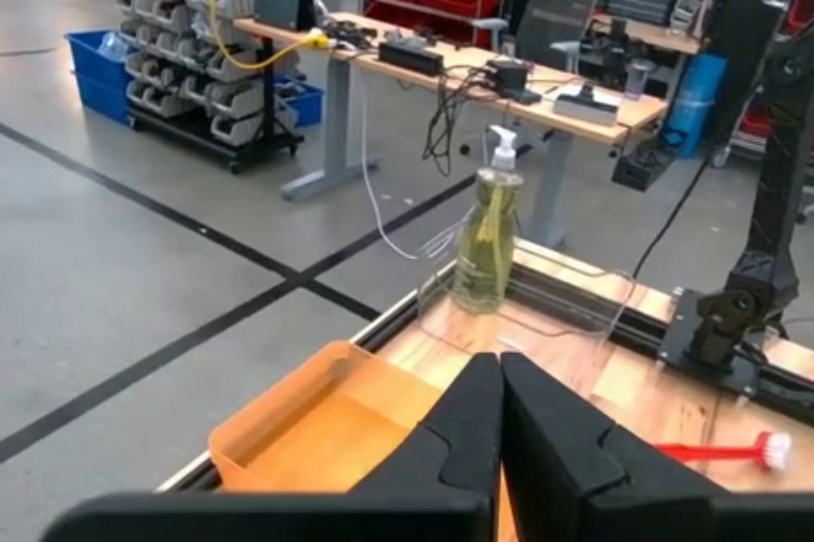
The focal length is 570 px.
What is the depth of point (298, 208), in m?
2.786
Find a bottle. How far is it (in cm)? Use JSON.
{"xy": [487, 245], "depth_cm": 73.1}
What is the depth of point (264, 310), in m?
2.094
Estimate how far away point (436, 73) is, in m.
2.149
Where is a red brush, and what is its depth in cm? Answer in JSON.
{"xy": [770, 452], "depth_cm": 61.9}
